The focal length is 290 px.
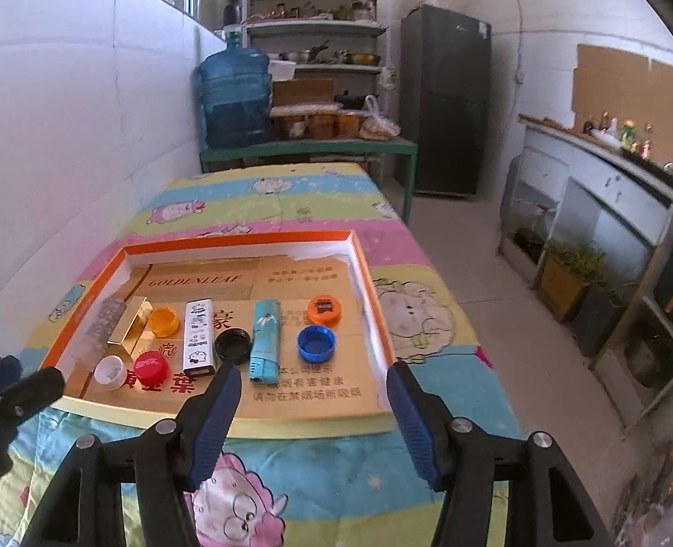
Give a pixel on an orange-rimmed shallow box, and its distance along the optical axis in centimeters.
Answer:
[233,240], 32.7 centimeters

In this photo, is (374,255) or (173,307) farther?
(374,255)

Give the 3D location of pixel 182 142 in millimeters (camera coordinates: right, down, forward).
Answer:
(-468, -419, 756)

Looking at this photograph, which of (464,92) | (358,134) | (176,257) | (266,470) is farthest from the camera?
(464,92)

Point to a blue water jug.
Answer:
(236, 99)

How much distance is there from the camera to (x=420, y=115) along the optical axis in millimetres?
1730

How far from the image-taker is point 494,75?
1.66 m

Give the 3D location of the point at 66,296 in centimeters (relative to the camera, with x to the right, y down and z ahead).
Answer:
(-36.0, 2.4, 26.7)

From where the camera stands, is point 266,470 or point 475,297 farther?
point 475,297

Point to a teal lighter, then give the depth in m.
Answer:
(266, 339), 0.221 m

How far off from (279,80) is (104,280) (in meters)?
1.04

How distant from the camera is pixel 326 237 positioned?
0.34m

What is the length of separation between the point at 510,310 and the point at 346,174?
0.89 metres

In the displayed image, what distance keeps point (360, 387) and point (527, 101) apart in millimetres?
2257

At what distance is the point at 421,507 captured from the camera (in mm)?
130

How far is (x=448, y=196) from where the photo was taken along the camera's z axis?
2.15 meters

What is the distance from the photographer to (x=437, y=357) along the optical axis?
230 millimetres

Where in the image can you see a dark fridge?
[445,100]

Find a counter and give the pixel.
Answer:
(606,206)

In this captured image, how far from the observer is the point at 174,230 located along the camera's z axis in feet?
1.37

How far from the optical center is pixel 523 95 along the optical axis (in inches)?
58.38

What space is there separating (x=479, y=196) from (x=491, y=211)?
28.6 centimetres

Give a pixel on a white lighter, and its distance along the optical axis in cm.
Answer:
(198,334), 21.9 cm
